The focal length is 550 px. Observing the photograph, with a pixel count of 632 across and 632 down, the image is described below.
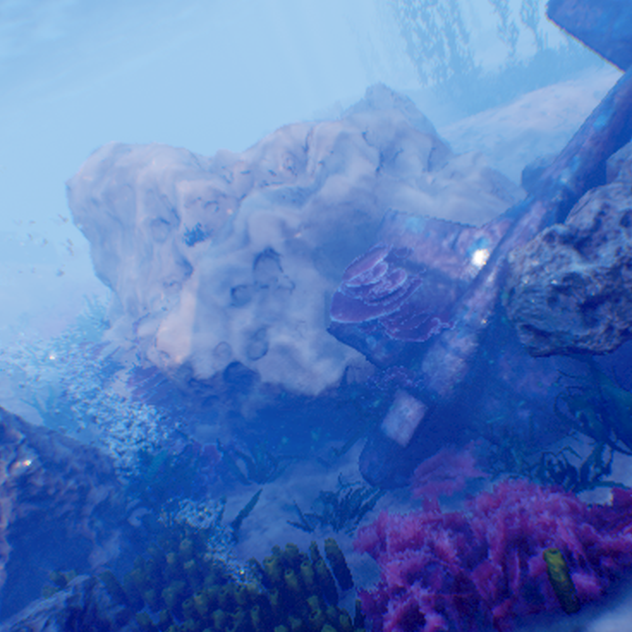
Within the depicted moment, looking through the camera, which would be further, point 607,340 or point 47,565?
point 47,565

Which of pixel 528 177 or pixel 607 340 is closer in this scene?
pixel 607 340

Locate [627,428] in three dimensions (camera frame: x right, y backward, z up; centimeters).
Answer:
(391, -638, -142)

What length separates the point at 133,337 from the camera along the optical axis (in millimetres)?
14824

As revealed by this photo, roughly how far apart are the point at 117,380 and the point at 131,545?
5706 mm

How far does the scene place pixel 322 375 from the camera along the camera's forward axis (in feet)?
33.2

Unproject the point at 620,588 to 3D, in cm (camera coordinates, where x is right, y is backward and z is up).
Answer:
(251, -410, -225)

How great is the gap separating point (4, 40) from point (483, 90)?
25436 mm

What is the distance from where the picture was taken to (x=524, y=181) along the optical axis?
501 inches

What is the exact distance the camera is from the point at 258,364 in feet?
34.7

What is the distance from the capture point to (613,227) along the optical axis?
6203 mm

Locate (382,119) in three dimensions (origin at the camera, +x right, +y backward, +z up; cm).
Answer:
(151, -1221, 418)

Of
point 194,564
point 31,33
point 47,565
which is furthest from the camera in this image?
point 31,33

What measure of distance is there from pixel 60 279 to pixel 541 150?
28903mm

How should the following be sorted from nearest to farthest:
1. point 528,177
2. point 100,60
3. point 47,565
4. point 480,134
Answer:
point 47,565 < point 528,177 < point 480,134 < point 100,60

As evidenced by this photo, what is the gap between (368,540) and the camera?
657cm

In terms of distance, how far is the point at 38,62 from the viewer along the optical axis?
4195 cm

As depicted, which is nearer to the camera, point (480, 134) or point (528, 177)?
point (528, 177)

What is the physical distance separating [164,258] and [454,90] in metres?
18.8

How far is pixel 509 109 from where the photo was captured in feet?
63.4

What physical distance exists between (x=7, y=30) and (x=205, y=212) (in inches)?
963

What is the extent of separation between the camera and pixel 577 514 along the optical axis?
521cm

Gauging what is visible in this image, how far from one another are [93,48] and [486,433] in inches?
1920
